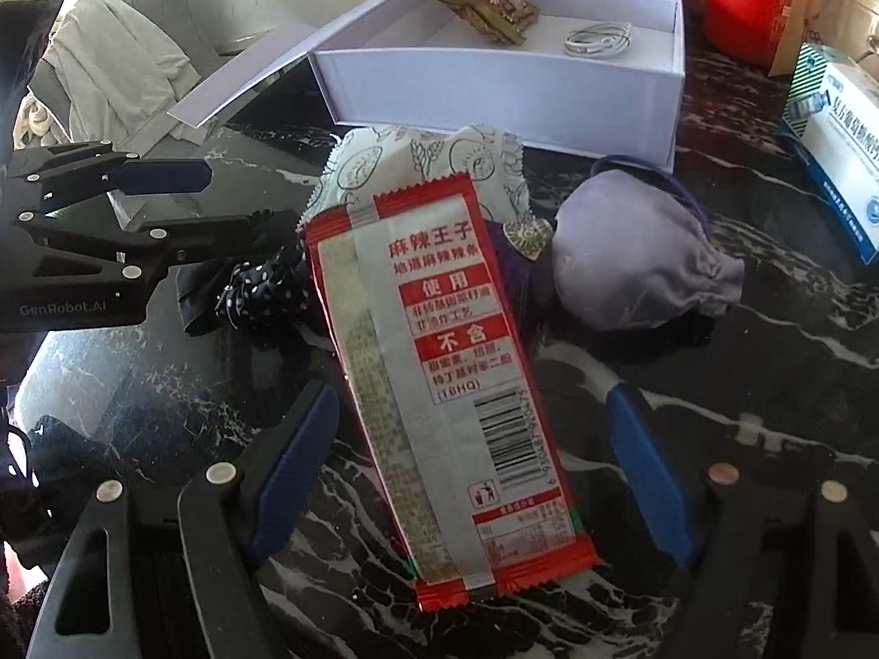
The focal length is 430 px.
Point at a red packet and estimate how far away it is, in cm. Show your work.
Pixel: (425, 336)
Edge pixels: (361, 421), (529, 366)
Span in the image = sqrt((529 - 361)**2 + (421 - 366)**2) = 177 px
Real span ~ 5.3 cm
Depth = focal length * real span / span in the image = 430 * 5.3 / 177 = 12.9 cm
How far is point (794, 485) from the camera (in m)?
0.108
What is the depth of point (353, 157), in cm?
18.0
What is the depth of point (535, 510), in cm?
11.3
